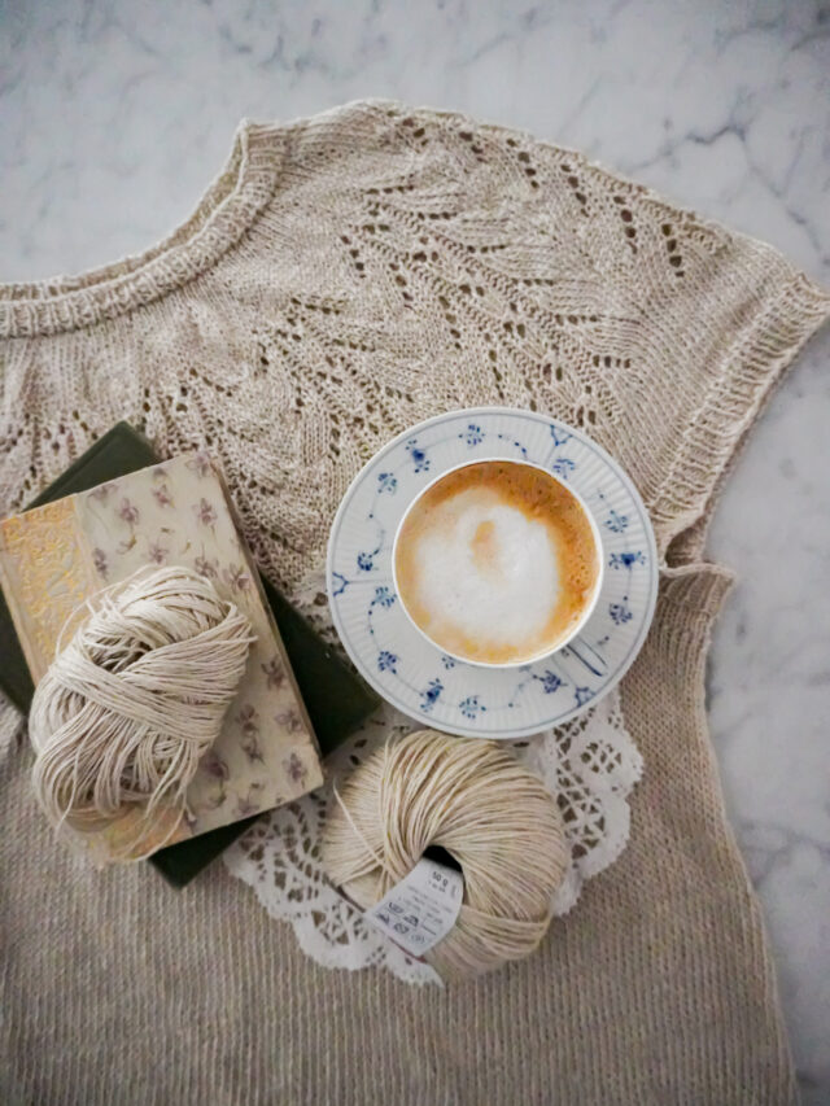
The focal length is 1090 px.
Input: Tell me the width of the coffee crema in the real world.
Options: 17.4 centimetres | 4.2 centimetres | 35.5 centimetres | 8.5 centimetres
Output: 8.5 centimetres
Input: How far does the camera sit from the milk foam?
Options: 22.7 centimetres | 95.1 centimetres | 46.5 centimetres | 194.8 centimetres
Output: 46.5 centimetres
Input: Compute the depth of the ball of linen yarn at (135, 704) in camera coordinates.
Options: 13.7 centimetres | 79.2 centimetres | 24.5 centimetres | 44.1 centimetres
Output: 44.1 centimetres
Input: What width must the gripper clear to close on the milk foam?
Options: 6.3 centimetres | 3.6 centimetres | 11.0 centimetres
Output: 6.3 centimetres
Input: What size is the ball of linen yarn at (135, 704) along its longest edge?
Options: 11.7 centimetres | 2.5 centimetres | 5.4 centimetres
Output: 11.7 centimetres
